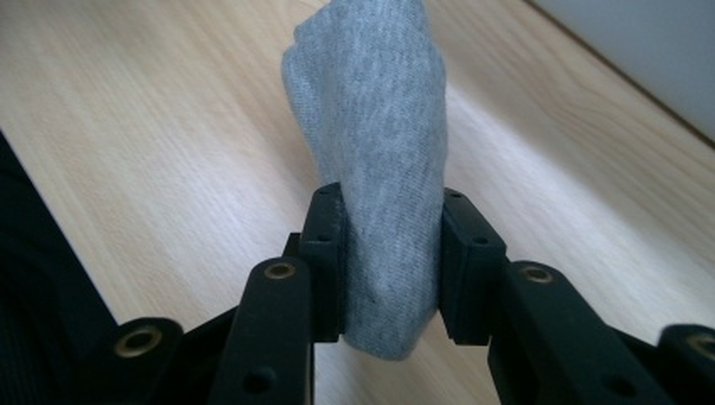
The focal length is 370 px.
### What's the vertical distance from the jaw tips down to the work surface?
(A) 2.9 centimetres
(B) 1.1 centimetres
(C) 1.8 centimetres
(A)

